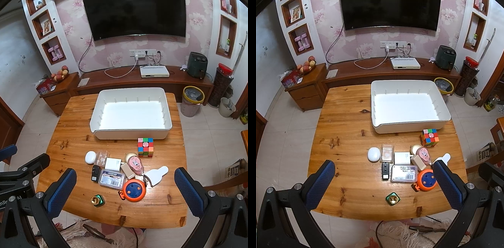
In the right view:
What distance is there between the white bin seen at (409, 126) and the point at (316, 76)?

About 1165 mm apart.

What distance is there between the wooden table seen at (344, 133) and the colour cube seen at (429, 138)?

About 346 mm apart.

What distance is there between the point at (328, 68) and the point at (407, 189)?

About 1602 mm apart.

What distance is there between the orange reel seen at (427, 180) and the black adapter seen at (385, 170)?

About 144 mm apart.

What distance is there between the point at (408, 201) and the white oval case seen at (373, 154)?

About 215 mm apart.

What distance is there between the point at (366, 64) and the point at (452, 184)?

About 1467 mm apart.

